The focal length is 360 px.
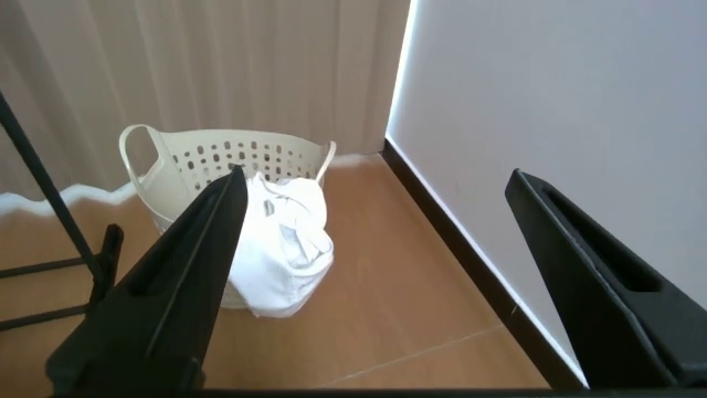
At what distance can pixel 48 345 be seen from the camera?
780 mm

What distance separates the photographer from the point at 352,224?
1.139m

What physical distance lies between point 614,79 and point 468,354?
0.631 m

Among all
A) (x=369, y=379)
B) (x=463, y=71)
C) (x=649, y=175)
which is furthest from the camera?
(x=463, y=71)

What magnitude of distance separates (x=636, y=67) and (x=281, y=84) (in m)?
0.917

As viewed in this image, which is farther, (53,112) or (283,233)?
(53,112)

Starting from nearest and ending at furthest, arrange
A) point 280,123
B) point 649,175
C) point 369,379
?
1. point 649,175
2. point 369,379
3. point 280,123

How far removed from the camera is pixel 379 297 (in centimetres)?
93.8

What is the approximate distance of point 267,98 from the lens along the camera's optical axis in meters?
1.182

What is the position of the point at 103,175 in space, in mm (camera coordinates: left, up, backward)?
(773, 73, -1123)

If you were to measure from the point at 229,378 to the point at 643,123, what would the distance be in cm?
90.2

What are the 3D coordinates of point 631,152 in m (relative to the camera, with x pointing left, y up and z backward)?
(-0.469, 0.077, -0.597)

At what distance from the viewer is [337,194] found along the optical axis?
1.252 meters

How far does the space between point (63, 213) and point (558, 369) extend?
3.647ft

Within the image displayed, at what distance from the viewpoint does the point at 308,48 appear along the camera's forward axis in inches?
43.91

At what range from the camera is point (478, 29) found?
87.7cm

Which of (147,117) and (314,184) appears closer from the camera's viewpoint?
(314,184)

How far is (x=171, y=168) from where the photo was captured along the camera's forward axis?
34.93 inches

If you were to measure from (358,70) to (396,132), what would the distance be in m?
0.287

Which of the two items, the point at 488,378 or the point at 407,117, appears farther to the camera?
the point at 407,117

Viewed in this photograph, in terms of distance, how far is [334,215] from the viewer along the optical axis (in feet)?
3.833

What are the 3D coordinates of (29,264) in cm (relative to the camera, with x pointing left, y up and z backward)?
(83.9, -17.4, -93.6)

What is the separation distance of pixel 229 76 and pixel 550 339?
3.647ft
